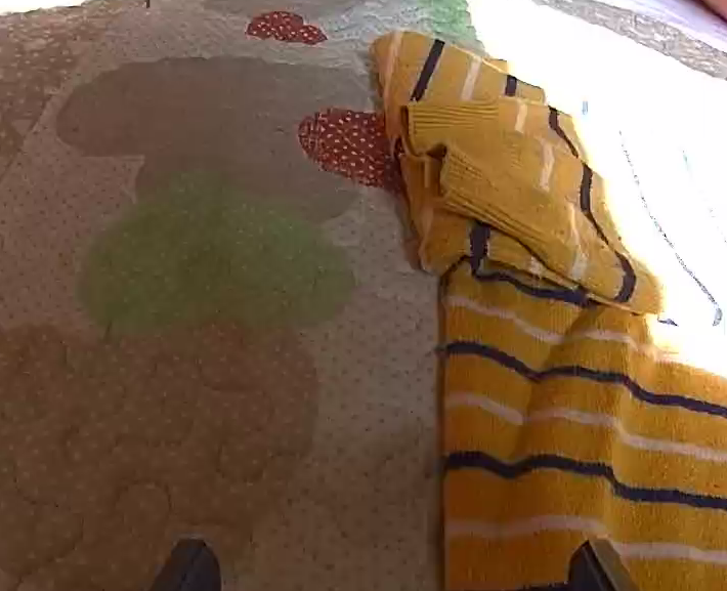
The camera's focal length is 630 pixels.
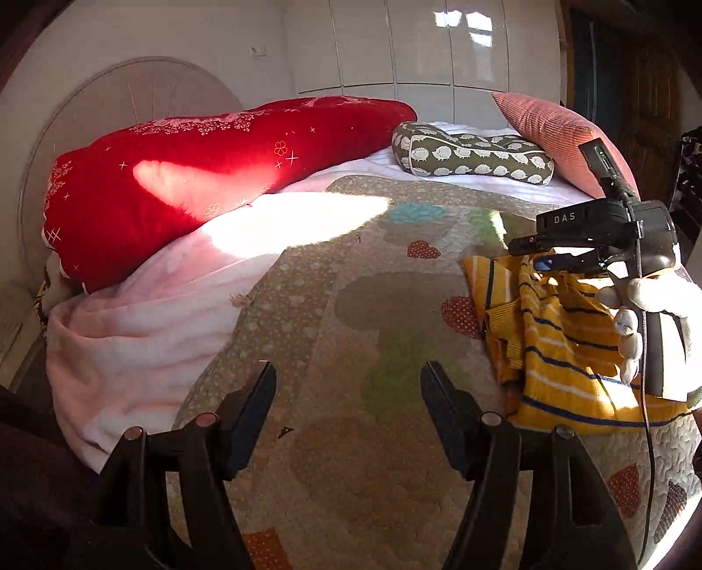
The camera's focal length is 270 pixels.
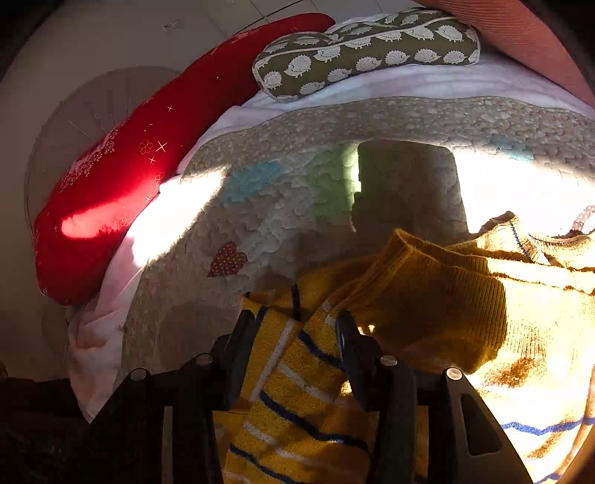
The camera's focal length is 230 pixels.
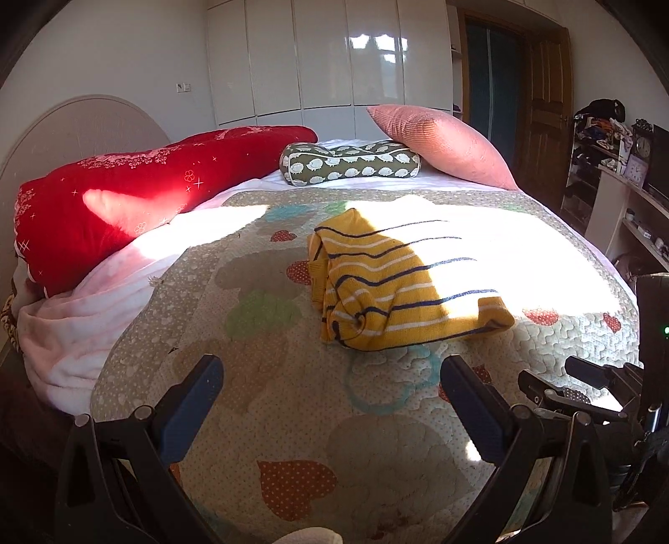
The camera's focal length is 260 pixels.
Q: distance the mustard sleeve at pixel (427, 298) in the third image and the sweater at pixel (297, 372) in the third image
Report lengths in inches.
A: 3.2 inches
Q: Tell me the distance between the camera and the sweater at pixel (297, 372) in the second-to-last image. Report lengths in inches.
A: 4.5 inches
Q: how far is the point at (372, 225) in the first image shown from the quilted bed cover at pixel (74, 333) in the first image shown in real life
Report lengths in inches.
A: 4.7 inches
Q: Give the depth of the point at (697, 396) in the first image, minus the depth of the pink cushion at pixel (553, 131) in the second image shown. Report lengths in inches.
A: -6.9 inches
